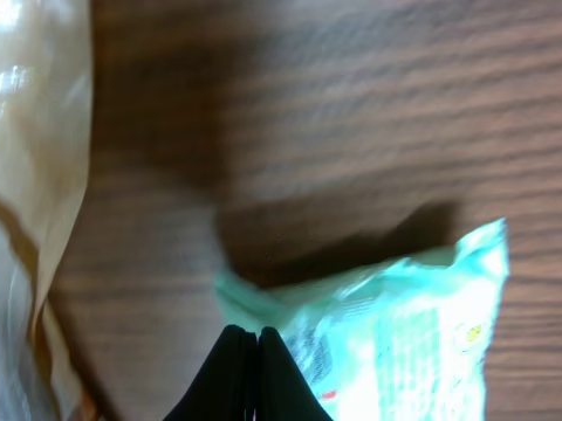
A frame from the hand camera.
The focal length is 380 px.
Q: The surface at x=300, y=139 is less than 6 in from camera, true?
A. Yes B. No
A: A.
Q: How far does the surface at x=112, y=43 lie from the point of view of this shot?
A. 2 in B. 4 in
A: B.
Q: For this image, determine the depth of the surface at x=212, y=234.
A. 5 in B. 2 in
A: A.
Q: closer one? the surface at x=235, y=391 / the surface at x=232, y=77
A. the surface at x=235, y=391 B. the surface at x=232, y=77
A: A.
Q: what is distance of the surface at x=95, y=237 to the camera
A. 9 in B. 19 in C. 5 in
A: C.
